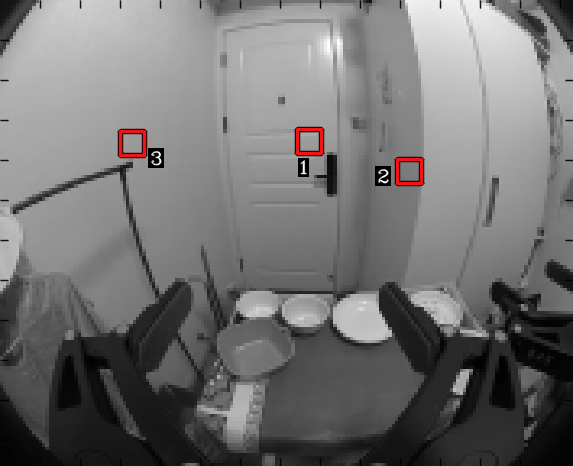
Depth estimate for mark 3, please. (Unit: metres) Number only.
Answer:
0.631
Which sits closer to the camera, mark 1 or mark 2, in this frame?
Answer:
mark 2
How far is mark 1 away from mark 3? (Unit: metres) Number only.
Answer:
0.956
